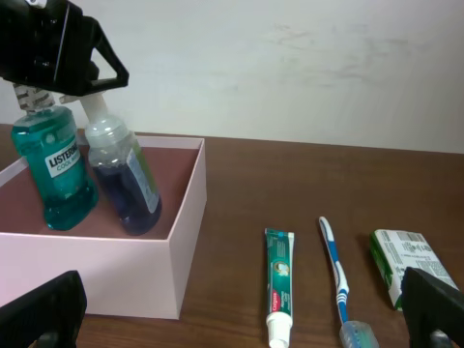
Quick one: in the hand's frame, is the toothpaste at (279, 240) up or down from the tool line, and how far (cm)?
Down 14.2 centimeters

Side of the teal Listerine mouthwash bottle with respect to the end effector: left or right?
Left

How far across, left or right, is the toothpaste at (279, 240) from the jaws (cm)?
Right 4.8 centimeters

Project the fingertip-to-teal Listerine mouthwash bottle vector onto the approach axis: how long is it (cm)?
23.3 centimeters

